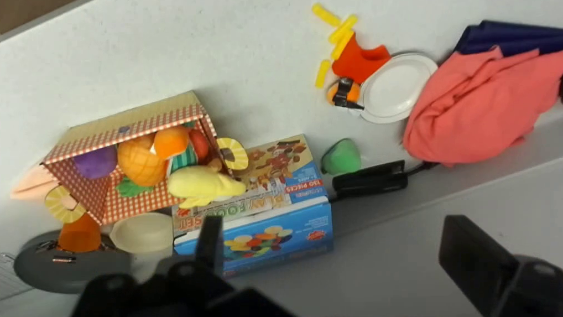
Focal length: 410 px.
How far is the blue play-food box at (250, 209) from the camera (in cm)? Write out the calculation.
Real size: about 27.5 cm
Opposite edges: (175, 230), (325, 190)
Size in the image = sqrt((325 - 175)^2 + (230 - 190)^2) = 155 px
Distance from the camera = focal length * real size / size in the image = 410 * 27.5 / 155 = 72.7 cm
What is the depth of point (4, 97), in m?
0.625
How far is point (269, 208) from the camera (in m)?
0.707
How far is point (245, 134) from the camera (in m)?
0.773
